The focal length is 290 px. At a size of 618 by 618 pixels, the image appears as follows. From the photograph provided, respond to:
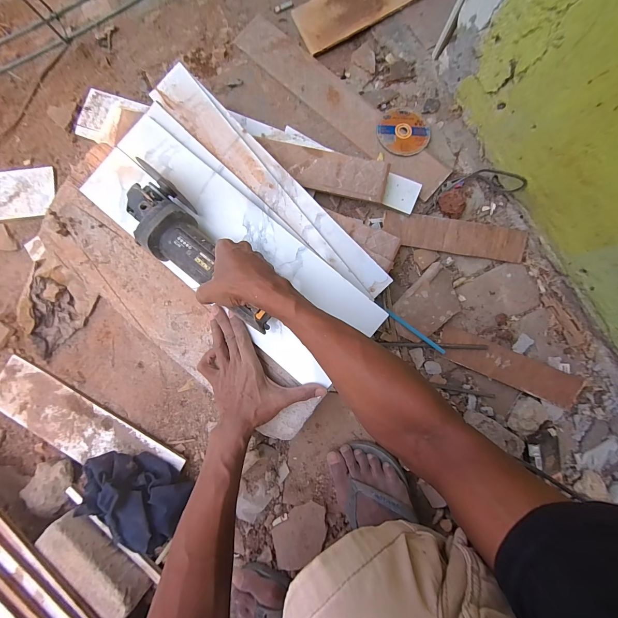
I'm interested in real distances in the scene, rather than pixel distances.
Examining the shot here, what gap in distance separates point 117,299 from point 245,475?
1.210ft

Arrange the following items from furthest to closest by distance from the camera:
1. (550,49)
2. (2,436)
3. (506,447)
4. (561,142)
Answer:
(2,436) > (506,447) > (561,142) > (550,49)

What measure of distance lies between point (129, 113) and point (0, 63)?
0.342m

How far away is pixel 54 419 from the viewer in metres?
0.535

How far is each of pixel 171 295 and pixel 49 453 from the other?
1.296 feet

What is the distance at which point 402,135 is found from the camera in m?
0.548

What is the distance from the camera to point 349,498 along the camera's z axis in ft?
1.567

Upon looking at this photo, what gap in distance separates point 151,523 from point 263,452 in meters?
0.195

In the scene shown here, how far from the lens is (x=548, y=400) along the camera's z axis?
0.513m

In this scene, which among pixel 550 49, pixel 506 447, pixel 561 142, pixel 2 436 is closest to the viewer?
pixel 550 49

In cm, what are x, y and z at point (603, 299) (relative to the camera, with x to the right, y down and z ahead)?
(47.5, -1.5, 47.4)

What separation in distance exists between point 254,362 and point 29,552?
1.546 ft

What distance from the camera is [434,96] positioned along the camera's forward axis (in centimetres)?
55.4

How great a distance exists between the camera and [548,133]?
1.380 feet

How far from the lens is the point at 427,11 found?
1.830 feet

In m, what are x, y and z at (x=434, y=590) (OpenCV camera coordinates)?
(0.067, 0.151, 0.158)

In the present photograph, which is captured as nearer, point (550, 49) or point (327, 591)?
point (327, 591)

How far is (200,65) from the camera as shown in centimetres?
58.8

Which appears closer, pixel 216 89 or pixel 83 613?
pixel 83 613

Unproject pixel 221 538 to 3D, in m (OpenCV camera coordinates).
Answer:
(-0.091, 0.239, 0.306)

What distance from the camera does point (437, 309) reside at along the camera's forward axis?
53.2cm

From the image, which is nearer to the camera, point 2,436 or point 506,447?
point 506,447

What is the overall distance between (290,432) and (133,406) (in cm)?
31.8
